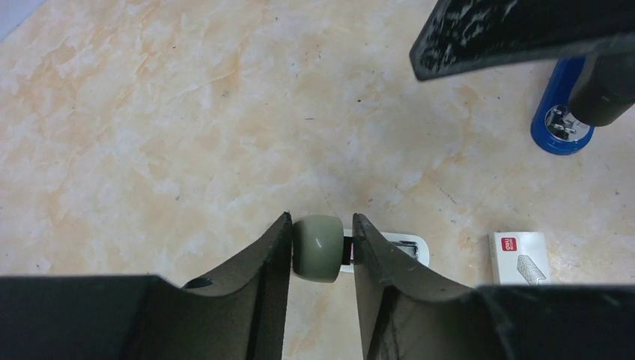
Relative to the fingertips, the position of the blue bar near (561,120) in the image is higher.
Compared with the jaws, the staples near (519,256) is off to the right.
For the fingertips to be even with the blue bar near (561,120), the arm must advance 10cm.
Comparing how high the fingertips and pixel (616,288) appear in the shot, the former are higher.
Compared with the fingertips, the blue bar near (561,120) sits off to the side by 17cm right.
